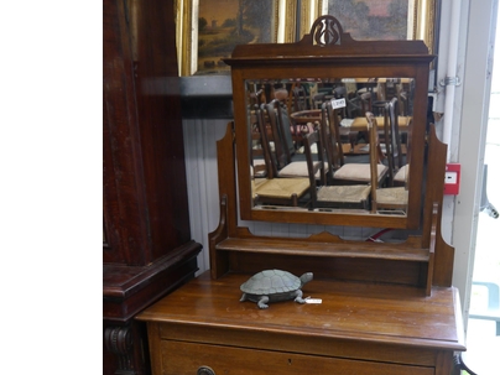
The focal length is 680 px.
**Depth to the small wooden shelf, please. [m] Answer in a sentence.**
From where the picture was taken, the small wooden shelf is about 2.19m away.

**What's the range from the camera to the mirror glass, in m? Answer in a sentence.**
In this image, the depth of the mirror glass is roughly 2.16m.

**Estimate how far the bronze turtle figurine located at x=274, y=287 lies from the small wooden shelf located at x=326, y=249 in the physical scene. [m] Answer in a sentence.**
distance from the small wooden shelf located at x=326, y=249 to the bronze turtle figurine located at x=274, y=287 is roughly 0.25m

**distance camera the bronze turtle figurine
[m] Answer in a sentence.**
The depth of the bronze turtle figurine is 2.04m.

**quick check: the spot at pixel x=206, y=324 or the spot at pixel x=490, y=259 closer to cam? Answer in a sentence.**
When the spot at pixel x=206, y=324 and the spot at pixel x=490, y=259 are compared by distance to the camera, the closer is the spot at pixel x=206, y=324.

**depth from camera for the spot at pixel x=494, y=131
[m] Answer in a sentence.**
Along the camera's viewing axis, the spot at pixel x=494, y=131 is 2.26m out.

**From where this photo was taken, how far away is the spot at pixel x=250, y=298, in m? Answer in a sentence.**
Measured from the camera, the spot at pixel x=250, y=298 is 2.08m away.

